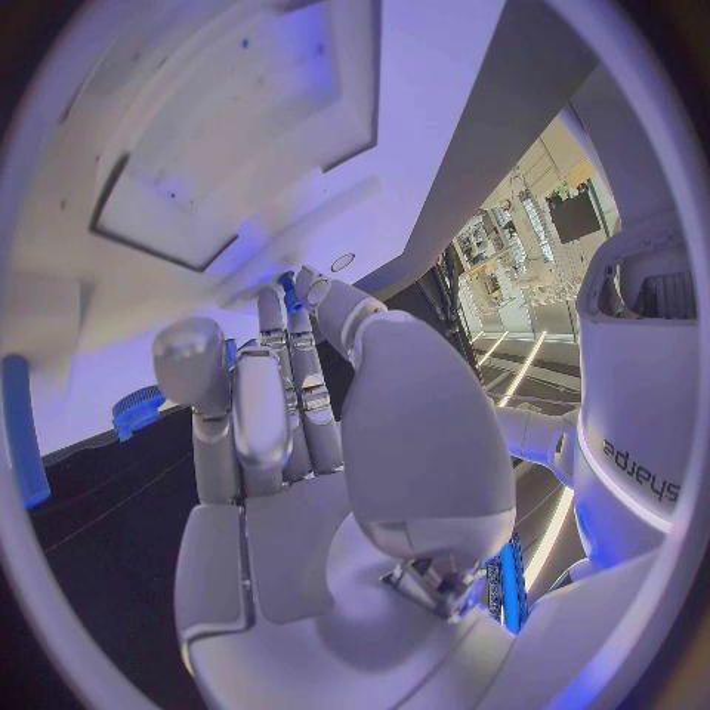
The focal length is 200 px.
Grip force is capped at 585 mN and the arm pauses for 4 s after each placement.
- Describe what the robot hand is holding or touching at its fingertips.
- The hand has a small blue piece at its fingertips.
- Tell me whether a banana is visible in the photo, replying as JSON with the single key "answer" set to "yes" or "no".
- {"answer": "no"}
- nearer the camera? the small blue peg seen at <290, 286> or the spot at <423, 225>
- the small blue peg seen at <290, 286>
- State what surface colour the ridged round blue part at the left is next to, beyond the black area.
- The ridged round blue part is next to a white surface.
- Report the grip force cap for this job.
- The grip force is capped at 585 mN.
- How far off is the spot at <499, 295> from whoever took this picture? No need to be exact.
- 2812 millimeters
